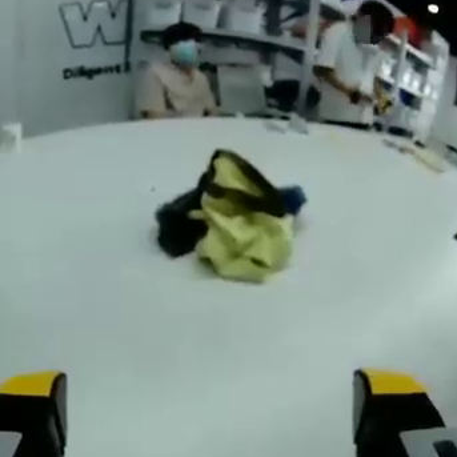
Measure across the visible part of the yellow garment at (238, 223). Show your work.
Actual size ≈ 14.0 cm
Edge pixels: (205, 190), (281, 267)
Size in the image = √((281 - 205)² + (267 - 190)²) = 108 px
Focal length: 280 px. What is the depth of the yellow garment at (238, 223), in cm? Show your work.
Depth = focal length · actual size / size in the image = 280 · 14.0 / 108 = 36.3 cm
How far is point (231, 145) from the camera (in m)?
0.760
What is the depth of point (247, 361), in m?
0.257
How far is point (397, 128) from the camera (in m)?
3.032
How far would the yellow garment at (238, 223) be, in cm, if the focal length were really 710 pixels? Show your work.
Depth = focal length · actual size / size in the image = 710 · 14.0 / 108 = 92.0 cm
